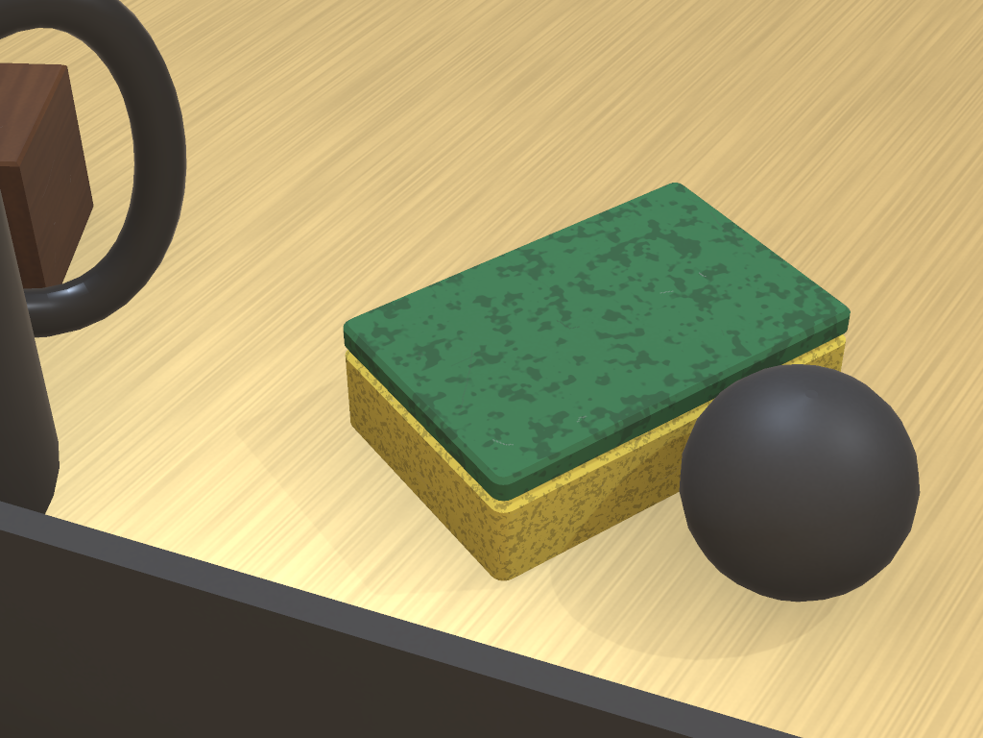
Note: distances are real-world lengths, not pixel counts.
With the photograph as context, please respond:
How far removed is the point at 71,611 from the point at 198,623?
21mm

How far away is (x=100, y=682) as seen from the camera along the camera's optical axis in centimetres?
25.0

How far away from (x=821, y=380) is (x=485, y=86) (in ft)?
0.593

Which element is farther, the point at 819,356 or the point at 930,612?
the point at 819,356

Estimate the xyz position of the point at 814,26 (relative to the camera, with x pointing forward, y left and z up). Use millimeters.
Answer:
(481, -89, 94)

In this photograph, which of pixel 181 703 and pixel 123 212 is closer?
pixel 181 703

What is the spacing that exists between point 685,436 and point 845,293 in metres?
0.079

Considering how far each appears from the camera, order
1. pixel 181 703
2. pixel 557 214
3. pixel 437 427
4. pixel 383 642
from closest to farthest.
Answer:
pixel 383 642, pixel 181 703, pixel 437 427, pixel 557 214

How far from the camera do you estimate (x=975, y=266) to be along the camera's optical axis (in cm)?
39.9

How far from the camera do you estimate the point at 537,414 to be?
12.63 inches

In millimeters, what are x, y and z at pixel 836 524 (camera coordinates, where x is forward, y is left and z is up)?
(296, -58, -26)

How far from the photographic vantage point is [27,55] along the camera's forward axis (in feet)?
1.549

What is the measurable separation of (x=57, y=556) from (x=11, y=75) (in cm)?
18.6

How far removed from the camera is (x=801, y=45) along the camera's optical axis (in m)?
0.474

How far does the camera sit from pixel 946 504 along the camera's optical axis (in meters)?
0.342

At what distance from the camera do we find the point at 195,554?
1.092ft

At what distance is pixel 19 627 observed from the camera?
0.815 ft
